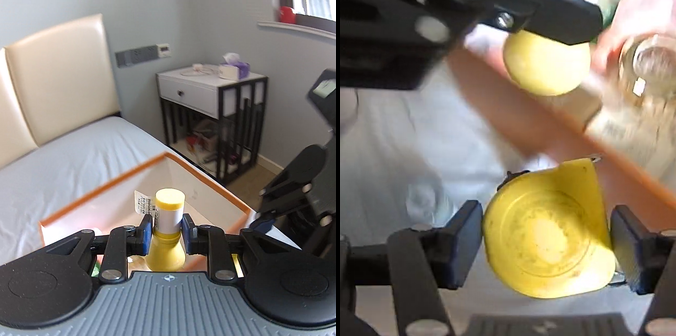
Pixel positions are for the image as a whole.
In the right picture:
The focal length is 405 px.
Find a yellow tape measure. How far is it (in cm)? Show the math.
Location: (550, 239)
Endpoints: (484, 245), (608, 220)
Span in pixels = √((608 − 484)² + (245 − 220)²) = 126 px
True span ≈ 4.0 cm
Distance = focal length × true span ÷ span in pixels = 405 × 4.0 ÷ 126 = 12.9 cm
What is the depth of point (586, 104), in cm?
33.0
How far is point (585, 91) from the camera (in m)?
0.335
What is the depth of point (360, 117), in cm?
40.7
